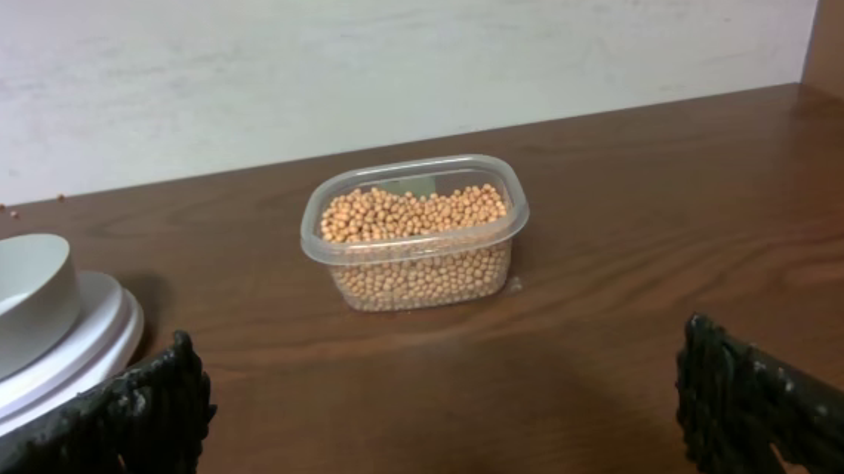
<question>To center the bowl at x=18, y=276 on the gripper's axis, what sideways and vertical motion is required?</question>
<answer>To line the gripper up with the bowl at x=18, y=276 in its own frame, it should move 30.8 centimeters to the left and 12.3 centimeters down.</answer>
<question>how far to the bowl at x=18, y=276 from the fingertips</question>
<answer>40.2 centimeters from the fingertips.</answer>
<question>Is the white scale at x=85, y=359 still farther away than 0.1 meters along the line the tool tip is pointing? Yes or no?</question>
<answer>yes</answer>
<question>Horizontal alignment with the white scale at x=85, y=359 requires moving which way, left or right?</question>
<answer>Pretty sure it's left.</answer>
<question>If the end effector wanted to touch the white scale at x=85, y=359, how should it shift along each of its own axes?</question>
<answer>Shift 22.5 centimeters to the left, 14.7 centimeters down and 16.6 centimeters forward.</answer>
